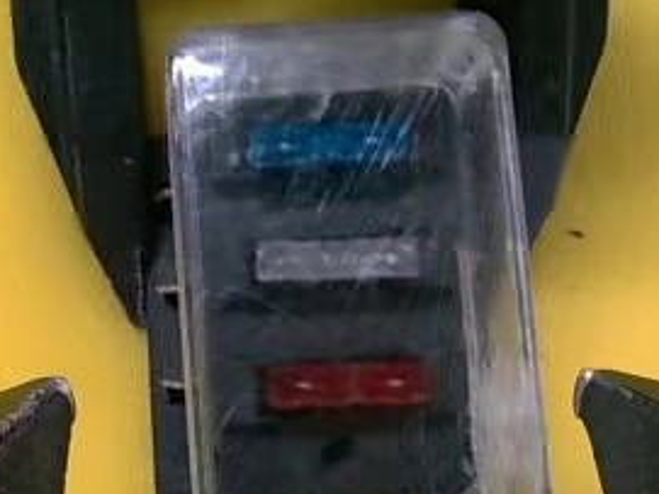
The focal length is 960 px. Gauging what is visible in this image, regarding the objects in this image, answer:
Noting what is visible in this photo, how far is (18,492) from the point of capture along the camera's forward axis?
8.2cm

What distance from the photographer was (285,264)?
114 millimetres

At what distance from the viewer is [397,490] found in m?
0.112

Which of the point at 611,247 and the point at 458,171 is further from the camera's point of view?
the point at 611,247

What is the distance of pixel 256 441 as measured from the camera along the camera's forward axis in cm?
11.2

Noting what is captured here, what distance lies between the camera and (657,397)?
95 millimetres

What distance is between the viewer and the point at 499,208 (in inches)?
4.58

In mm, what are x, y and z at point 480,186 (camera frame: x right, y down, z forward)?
(18, -7, 117)

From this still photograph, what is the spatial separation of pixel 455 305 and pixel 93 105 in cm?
5.2

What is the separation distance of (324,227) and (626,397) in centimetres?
3.9

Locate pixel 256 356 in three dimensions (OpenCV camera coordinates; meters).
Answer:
(-0.009, 0.013, 0.113)

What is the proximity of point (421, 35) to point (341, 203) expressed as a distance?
0.072 ft

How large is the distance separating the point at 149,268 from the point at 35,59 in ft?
0.100

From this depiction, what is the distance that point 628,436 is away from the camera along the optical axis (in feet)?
0.328

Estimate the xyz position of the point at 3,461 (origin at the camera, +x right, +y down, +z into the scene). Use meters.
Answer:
(-0.027, 0.018, 0.077)

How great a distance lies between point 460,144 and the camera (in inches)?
4.60

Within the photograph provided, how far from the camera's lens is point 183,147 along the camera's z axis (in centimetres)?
11.4

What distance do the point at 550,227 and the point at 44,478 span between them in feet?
0.281

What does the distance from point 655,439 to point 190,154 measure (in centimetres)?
6.0
